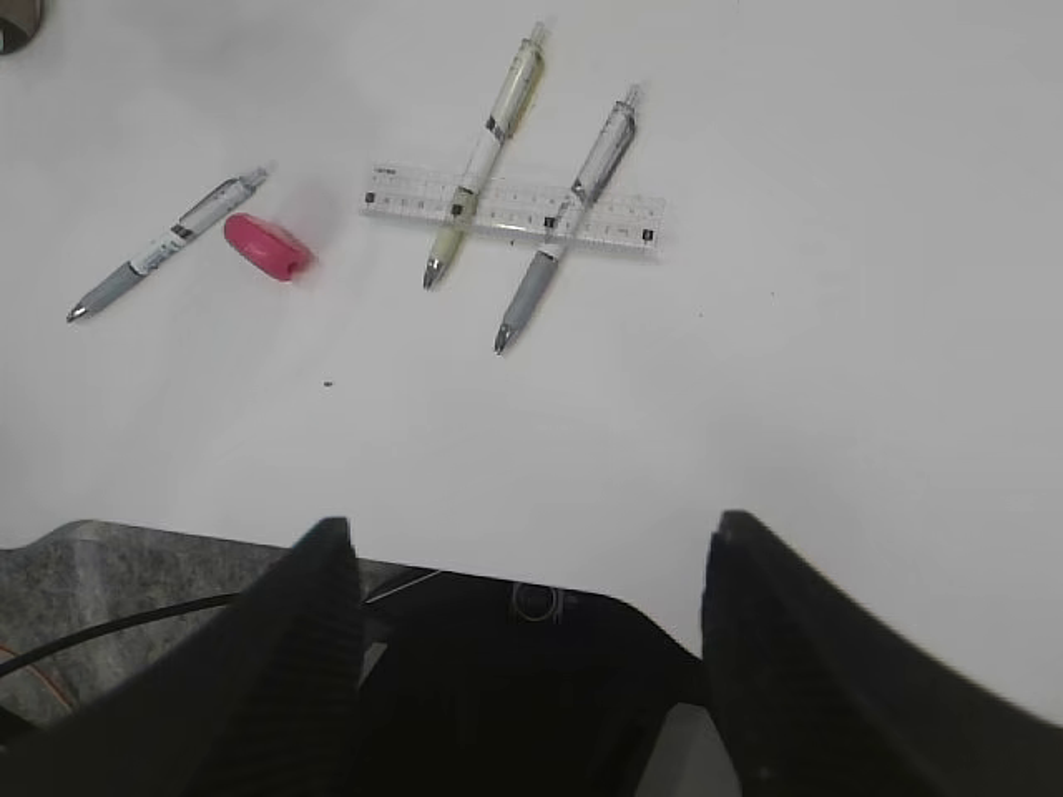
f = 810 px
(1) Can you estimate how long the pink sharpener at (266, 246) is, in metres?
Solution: Approximately 0.047 metres.
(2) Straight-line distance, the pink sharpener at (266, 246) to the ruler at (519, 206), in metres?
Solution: Around 0.132 metres, point to point.
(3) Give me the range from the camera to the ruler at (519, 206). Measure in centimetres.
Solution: 41.4 centimetres.
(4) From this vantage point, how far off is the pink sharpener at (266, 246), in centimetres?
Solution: The camera is 42.3 centimetres from the pink sharpener at (266, 246).
